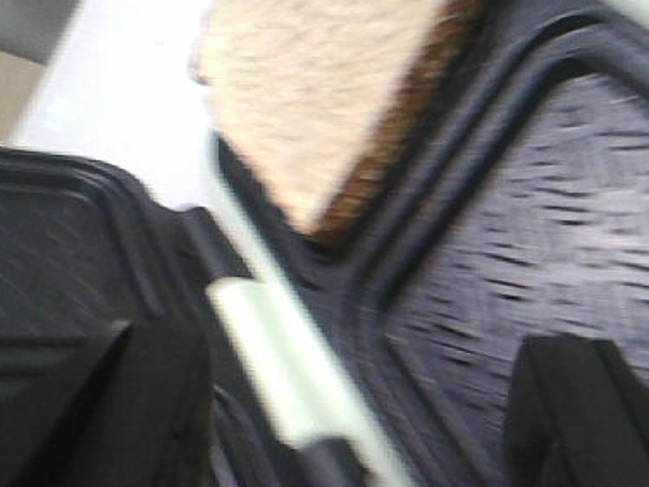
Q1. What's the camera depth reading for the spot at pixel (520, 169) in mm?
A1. 245

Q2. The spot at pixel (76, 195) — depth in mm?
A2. 330

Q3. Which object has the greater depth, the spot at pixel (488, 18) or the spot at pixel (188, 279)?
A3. spot at pixel (188, 279)

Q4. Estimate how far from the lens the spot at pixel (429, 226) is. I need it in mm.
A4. 267

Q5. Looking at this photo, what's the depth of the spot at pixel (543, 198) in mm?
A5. 237

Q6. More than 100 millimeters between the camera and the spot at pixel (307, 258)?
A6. Yes

